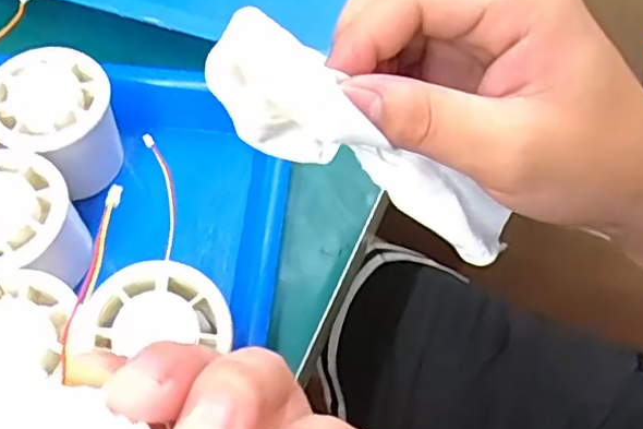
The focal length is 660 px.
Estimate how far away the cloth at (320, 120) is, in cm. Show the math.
Endpoints: (210, 50), (499, 253)
True size ≈ 11.6 cm
Size in pixels = √((499 - 210)² + (253 - 50)²) = 353 px
Depth = focal length × true size / size in pixels = 660 × 11.6 / 353 = 21.7 cm
